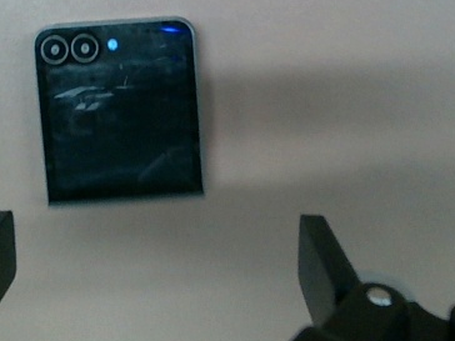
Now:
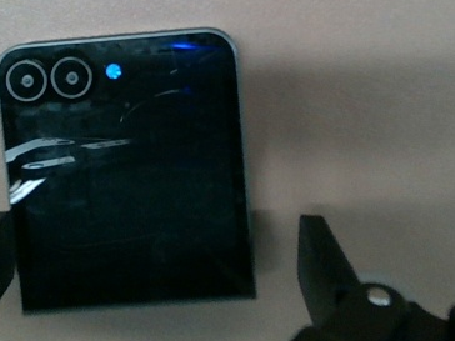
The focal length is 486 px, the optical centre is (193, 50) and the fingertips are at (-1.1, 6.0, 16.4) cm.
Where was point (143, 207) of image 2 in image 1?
[131, 137]
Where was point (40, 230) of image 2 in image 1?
[61, 151]
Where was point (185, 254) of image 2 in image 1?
[157, 168]
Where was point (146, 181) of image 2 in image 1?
[133, 119]
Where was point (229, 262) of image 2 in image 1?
[187, 173]
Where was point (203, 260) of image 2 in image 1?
[169, 172]
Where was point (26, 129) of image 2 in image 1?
[53, 82]
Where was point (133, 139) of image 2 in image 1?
[124, 91]
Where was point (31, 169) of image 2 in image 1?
[56, 109]
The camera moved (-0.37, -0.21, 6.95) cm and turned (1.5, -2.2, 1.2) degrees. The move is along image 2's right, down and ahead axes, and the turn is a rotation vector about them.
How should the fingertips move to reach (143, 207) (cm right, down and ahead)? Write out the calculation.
Match in image 1: (131, 137)
Lens distortion: small
With the camera's turn undone = (131, 137) rotated by (-1.5, 2.2, -1.2) degrees = (152, 151)
Disparity in y = 151 - 207 = -56 px
Pixels from centre = 151 - 50 = 101 px
Depth = (focal length × move down - pixels from centre × move ahead) / disparity = (486 × (-0.21) - 101 × 6.95) / (-56) = (-102.06 - 701.95) / (-56) = -804.01 / (-56) = 14.4 cm
Right of the camera = (x - centre x) × depth / focal length = (143 - 193) × 14.4 / 486 = -1.5 cm
Down from the camera = (y - centre y) × depth / focal length = (207 - 50) × 14.4 / 486 = 4.7 cm
Offset = (right, down, depth) - fingertips = (-1.5, 4.7, 14.4) - (-1.1, 6.0, 16.4) = (-0.4, -1.3, -2.0) cm
Between the fingers? maybe
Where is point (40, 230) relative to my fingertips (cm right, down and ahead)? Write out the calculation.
Match in image 1: (61, 151)
Lens distortion: small
With the camera's turn undone = (61, 151) rotated by (-1.5, 2.2, -1.2) degrees = (82, 166)
Disparity in y = 166 - 230 = -64 px
Pixels from centre = 166 - 50 = 116 px
Depth = (focal length × move down - pixels from centre × move ahead) / disparity = (486 × (-0.21) - 116 × 6.95) / (-64) = (-102.06 - 806.2) / (-64) = -908.26 / (-64) = 14.2 cm
Right of the camera = (x - centre x) × depth / focal length = (40 - 193) × 14.2 / 486 = -4.5 cm
Down from the camera = (y - centre y) × depth / focal length = (230 - 50) × 14.2 / 486 = 5.3 cm
Offset = (right, down, depth) - fingertips = (-4.5, 5.3, 14.2) - (-1.1, 6.0, 16.4) = (-3.4, -0.7, -2.2) cm
Between the fingers? maybe
